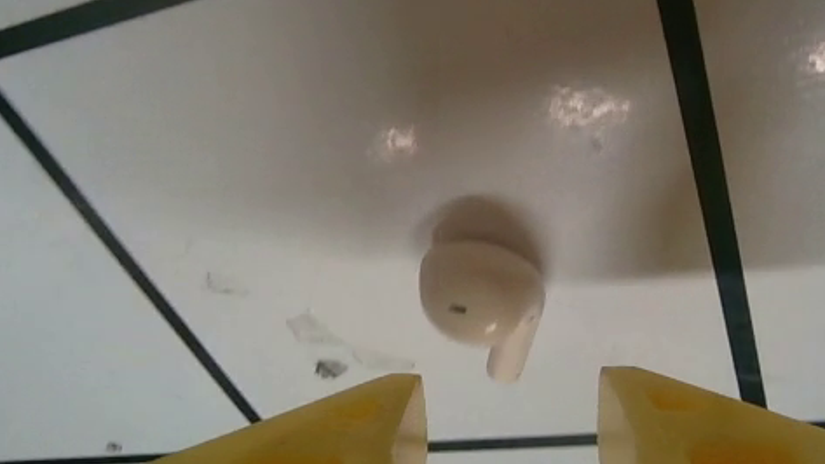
What depth does the camera see the pale beige earbud @ column 482, row 295 at? Report lengths in inches.
Answer:
I'd estimate 3.9 inches.
Say the move that gets the fingers lined up with the pale beige earbud @ column 482, row 295. Report lengths in inches.
Answer:
That's 0.2 inches left and 0.4 inches up.
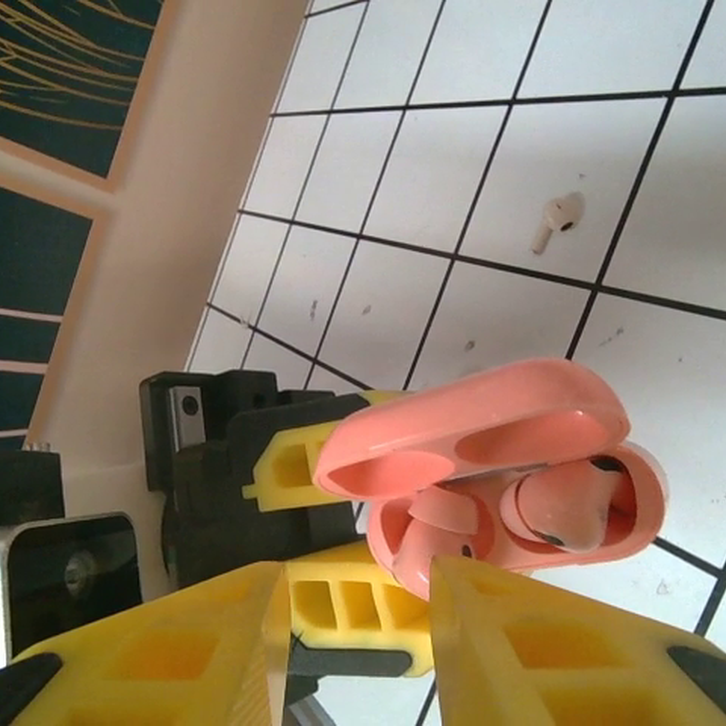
What depth does the camera see the beige earbud @ column 557, row 226 at? Report lengths in inches.
Answer:
I'd estimate 12.4 inches.
